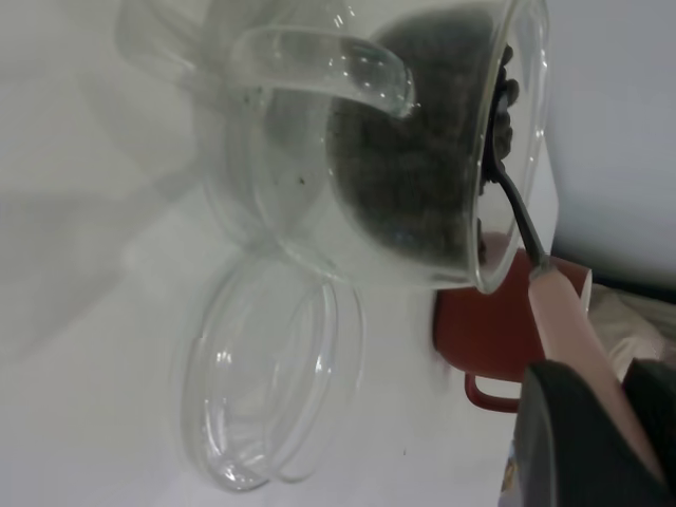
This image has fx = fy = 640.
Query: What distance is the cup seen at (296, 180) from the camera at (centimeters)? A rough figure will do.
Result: About 22 cm.
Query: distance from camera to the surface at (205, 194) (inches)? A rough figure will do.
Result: About 8 in.
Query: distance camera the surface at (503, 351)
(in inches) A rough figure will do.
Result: About 16 in.
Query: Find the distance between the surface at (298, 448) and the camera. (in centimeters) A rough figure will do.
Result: About 28 cm.
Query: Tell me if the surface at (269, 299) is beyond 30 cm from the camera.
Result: No.
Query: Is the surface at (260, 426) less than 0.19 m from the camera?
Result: No.
